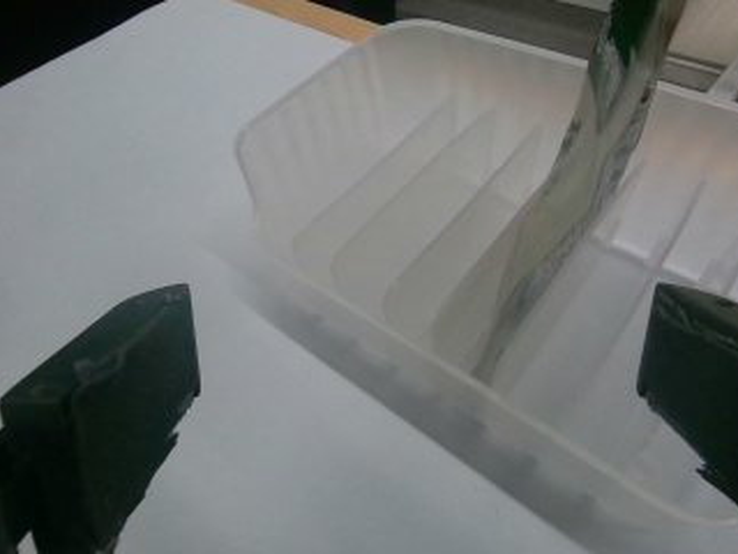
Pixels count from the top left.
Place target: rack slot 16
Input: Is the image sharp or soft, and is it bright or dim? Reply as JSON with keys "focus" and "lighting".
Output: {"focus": "soft", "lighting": "dim"}
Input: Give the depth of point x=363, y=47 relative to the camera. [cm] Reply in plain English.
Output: 25.9 cm or so.
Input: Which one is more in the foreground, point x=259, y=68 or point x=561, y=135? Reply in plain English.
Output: Going with point x=561, y=135.
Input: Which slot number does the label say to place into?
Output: Slot 16
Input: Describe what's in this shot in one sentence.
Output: Two dark gripper fingers are open in front of a translucent plastic rack with dividers, which has a thin green and pale packet-like item standing in one of its slots.
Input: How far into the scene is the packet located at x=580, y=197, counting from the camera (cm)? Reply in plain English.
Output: Looks like 15.8 cm.
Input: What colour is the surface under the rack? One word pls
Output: White
